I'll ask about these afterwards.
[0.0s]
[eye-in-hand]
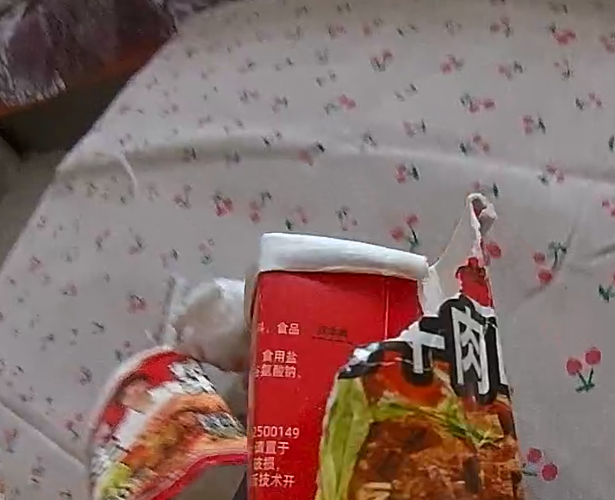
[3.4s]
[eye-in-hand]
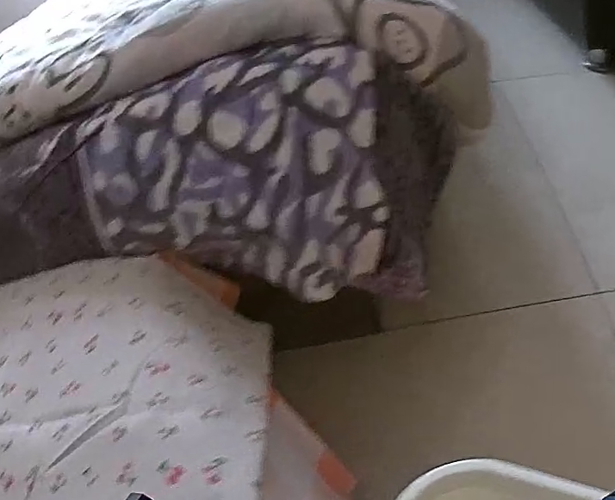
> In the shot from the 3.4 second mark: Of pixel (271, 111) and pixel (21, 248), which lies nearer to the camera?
pixel (271, 111)
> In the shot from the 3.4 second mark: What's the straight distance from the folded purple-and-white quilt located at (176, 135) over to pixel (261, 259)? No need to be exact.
14 cm
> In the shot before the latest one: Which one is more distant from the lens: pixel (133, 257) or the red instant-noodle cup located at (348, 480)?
pixel (133, 257)
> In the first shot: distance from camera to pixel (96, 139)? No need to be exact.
43 cm
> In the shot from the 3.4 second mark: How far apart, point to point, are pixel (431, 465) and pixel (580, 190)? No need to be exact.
49 cm
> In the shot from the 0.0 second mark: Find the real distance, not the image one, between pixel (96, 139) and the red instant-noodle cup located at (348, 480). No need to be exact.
42 cm
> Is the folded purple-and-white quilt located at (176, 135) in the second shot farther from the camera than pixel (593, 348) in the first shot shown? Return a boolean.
true
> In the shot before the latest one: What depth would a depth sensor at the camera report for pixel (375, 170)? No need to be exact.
26 cm
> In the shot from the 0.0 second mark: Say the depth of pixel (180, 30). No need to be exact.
51 cm
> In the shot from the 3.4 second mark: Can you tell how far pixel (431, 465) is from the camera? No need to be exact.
51 cm
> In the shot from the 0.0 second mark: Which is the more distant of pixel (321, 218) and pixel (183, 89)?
pixel (183, 89)
